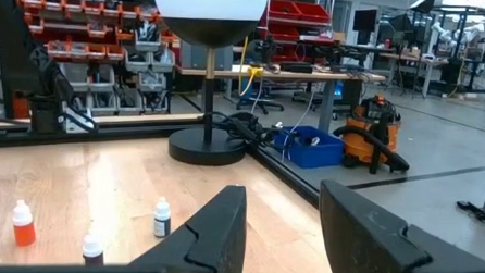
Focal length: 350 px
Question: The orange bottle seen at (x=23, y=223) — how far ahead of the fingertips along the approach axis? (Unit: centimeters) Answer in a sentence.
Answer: The forward distance from the fingertips along the gripper's axis to the orange bottle seen at (x=23, y=223) is 22.5 cm.

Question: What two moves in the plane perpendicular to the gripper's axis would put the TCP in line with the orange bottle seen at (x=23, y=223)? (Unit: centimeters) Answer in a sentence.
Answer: In the gripper's frame, pointing the fingers straight at the orange bottle seen at (x=23, y=223) calls for a shift of 25.9 cm to the left and 17.0 cm down.

